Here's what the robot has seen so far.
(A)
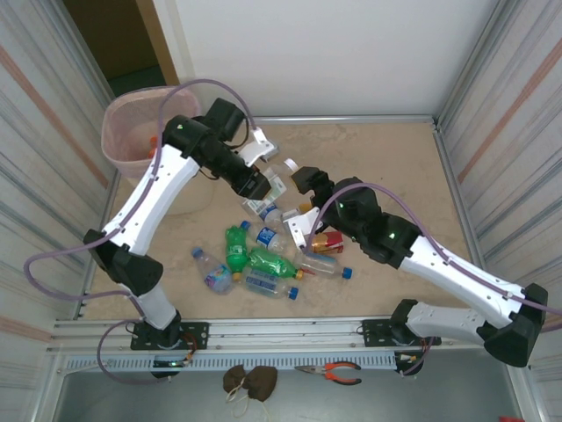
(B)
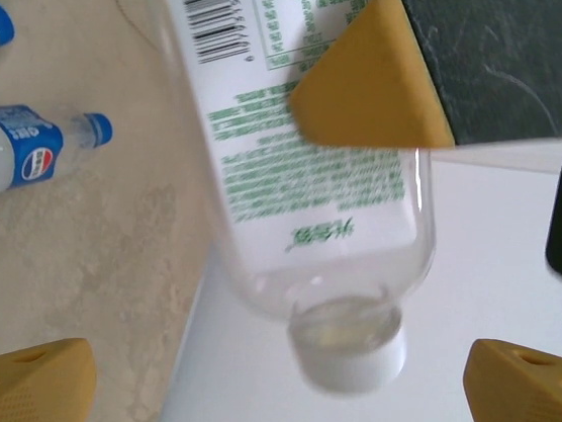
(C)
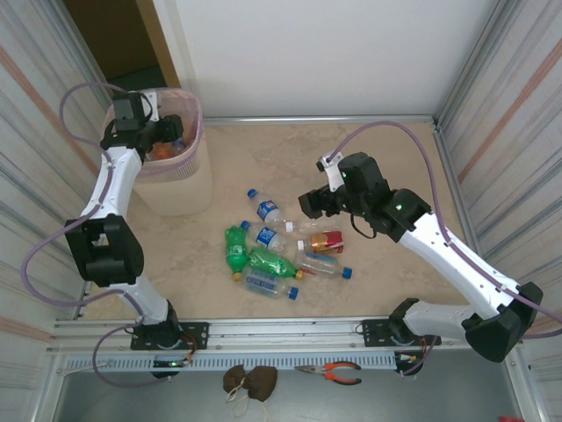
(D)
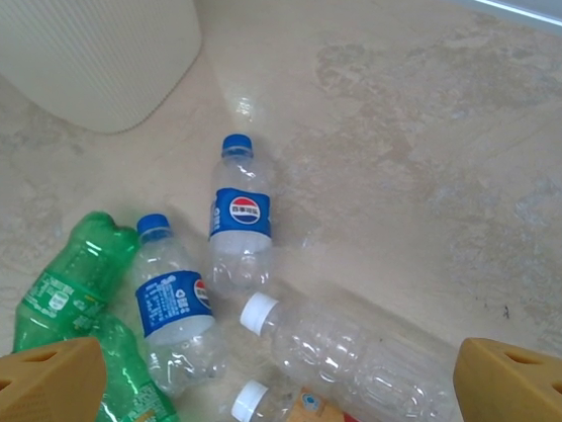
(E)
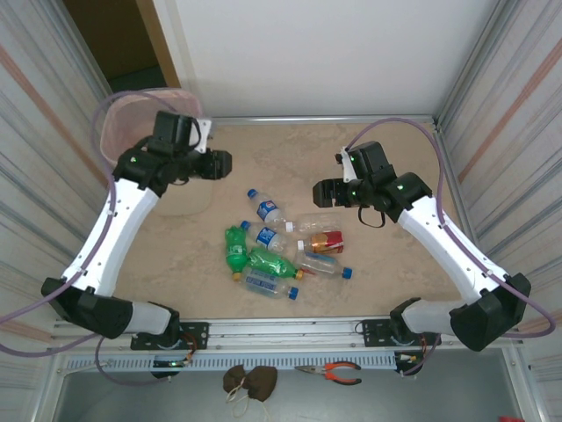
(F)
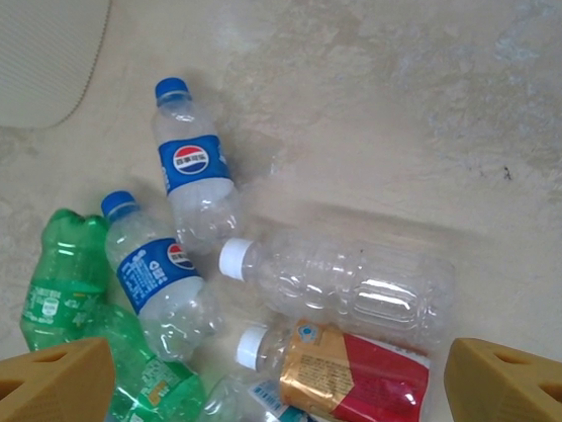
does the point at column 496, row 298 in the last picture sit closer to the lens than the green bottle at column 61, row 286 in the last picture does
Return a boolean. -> true
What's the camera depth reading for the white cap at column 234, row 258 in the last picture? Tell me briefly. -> Maybe 296 millimeters.
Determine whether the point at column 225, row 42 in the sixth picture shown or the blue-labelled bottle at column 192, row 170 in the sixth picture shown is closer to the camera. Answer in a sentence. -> The blue-labelled bottle at column 192, row 170 in the sixth picture shown is in front.
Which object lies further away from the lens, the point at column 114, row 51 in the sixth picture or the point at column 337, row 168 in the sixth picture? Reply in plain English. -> Farther: the point at column 114, row 51 in the sixth picture
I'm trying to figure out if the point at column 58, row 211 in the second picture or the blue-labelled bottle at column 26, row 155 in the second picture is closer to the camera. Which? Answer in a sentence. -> The blue-labelled bottle at column 26, row 155 in the second picture is closer to the camera.
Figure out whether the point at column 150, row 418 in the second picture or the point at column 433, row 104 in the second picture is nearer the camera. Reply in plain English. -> The point at column 433, row 104 in the second picture, it seems.
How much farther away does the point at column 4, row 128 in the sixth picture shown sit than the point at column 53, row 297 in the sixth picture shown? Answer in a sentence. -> The point at column 4, row 128 in the sixth picture shown is farther by 141 millimeters.
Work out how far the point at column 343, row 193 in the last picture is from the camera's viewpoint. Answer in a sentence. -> It's roughly 327 millimeters from the lens.
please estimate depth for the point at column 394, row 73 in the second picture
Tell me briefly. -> Maybe 81 millimeters.
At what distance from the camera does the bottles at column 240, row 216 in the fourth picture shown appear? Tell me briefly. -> Approximately 339 millimeters.
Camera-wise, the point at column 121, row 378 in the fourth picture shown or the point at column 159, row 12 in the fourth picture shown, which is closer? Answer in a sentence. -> The point at column 121, row 378 in the fourth picture shown is closer.
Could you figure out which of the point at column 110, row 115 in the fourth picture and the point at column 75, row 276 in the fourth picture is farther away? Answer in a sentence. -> The point at column 110, row 115 in the fourth picture is deeper.
